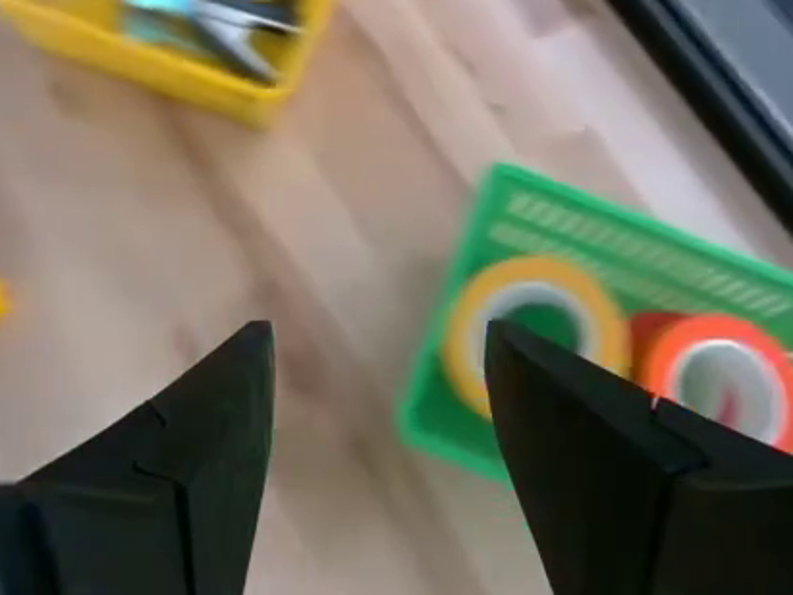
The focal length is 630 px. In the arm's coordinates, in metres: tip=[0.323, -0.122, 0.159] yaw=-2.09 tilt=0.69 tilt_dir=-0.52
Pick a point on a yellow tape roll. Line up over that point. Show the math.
Yellow tape roll: at (527, 281)
Where the gripper would land: (358, 421)
Offset right in the image ≈ 0.063 m
Offset up in the image ≈ 0.047 m
Image right, in the arm's axes = (cos(yaw), sin(yaw)) = (cos(-2.09), sin(-2.09)) = (-0.496, -0.868)
Image up, in the arm's axes = (-sin(yaw), cos(yaw)) = (0.868, -0.496)
Move = offset right · image right + offset up · image up = 0.063 · (-0.496, -0.868) + 0.047 · (0.868, -0.496) = (0.010, -0.078) m
Target = tip + move = (0.323, -0.122) + (0.010, -0.078) = (0.333, -0.200) m
Length of the move = √(0.010² + (-0.078)²) = 0.079 m
Lined up before the move (within 0.02 m)? 0.079 ≥ 0.02, so no
